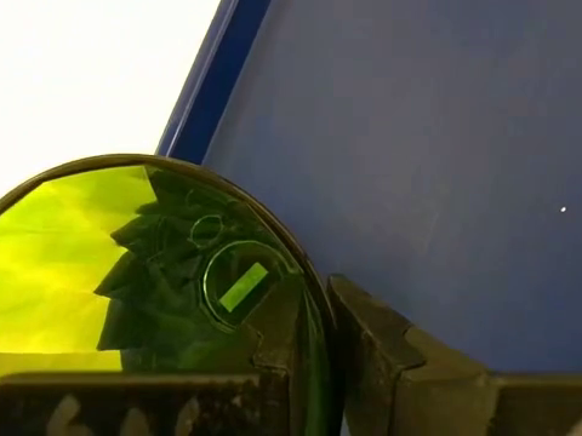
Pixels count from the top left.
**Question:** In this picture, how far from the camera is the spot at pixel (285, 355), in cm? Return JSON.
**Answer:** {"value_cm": 6.2}

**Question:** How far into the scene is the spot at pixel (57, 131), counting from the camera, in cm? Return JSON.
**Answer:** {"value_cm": 25.0}

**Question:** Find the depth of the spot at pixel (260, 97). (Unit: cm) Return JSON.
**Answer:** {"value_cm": 24.3}

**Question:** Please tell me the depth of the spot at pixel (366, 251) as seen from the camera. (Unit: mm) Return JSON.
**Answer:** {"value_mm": 245}

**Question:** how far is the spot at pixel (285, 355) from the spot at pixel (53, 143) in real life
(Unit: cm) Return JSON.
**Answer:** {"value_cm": 25.3}

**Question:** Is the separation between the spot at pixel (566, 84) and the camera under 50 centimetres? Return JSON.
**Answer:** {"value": true}

